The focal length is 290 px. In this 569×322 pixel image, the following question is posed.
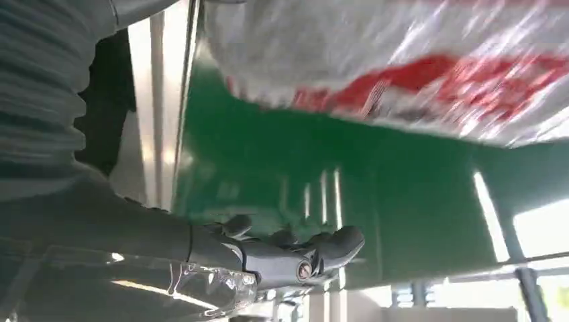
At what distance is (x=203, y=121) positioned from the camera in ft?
1.018

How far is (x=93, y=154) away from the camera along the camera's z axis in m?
0.772

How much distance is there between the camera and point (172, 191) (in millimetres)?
469

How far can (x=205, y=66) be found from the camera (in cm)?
24.4

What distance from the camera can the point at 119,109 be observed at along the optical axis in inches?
28.90

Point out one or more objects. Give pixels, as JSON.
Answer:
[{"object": "parcel", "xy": [403, 60]}]

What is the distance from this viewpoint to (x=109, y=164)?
2.779 feet
